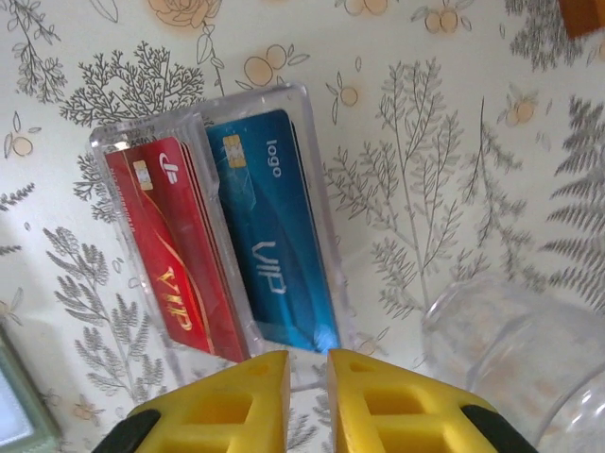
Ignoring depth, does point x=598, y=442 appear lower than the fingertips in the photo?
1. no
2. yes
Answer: 2
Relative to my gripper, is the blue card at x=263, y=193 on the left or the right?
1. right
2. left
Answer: 2
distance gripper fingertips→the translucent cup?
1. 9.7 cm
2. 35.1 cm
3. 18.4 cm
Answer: 1
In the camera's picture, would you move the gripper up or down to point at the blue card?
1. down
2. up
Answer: 2
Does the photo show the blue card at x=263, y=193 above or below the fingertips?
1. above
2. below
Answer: 1
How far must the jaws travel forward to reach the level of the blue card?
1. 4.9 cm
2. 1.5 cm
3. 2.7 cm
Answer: 1
